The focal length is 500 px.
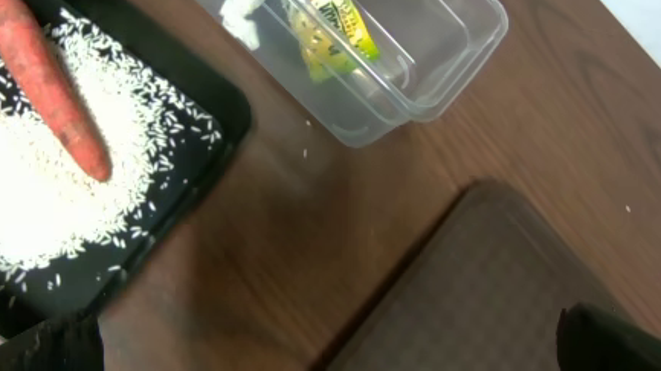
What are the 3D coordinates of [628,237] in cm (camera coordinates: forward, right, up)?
(48.2, 28.8, -5.0)

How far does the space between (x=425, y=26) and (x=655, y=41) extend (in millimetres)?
343

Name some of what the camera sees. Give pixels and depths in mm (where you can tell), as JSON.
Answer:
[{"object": "brown serving tray", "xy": [504, 325], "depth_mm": 397}, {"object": "clear tub", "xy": [446, 51]}, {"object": "black tray", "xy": [216, 125], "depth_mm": 344}, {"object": "carrot", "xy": [40, 96], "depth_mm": 286}, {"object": "snack packet", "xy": [339, 23]}]

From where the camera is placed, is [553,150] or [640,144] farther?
[640,144]

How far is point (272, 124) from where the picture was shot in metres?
0.37

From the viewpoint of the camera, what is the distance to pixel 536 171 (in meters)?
0.46

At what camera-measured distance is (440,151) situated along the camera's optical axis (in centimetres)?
42.1

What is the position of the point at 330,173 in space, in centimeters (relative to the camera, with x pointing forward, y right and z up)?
(37.5, 0.0, 1.0)

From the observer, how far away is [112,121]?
0.32 meters

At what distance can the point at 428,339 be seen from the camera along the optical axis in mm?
367

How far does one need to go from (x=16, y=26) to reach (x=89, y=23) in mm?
53

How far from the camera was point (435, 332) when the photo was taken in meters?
0.37

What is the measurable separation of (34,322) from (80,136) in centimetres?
10.8

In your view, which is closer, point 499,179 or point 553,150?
point 499,179

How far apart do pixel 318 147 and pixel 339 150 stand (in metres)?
0.02

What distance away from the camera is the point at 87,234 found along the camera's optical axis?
29.6 centimetres

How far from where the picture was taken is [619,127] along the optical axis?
521 millimetres

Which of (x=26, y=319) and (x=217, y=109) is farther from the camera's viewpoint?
(x=217, y=109)
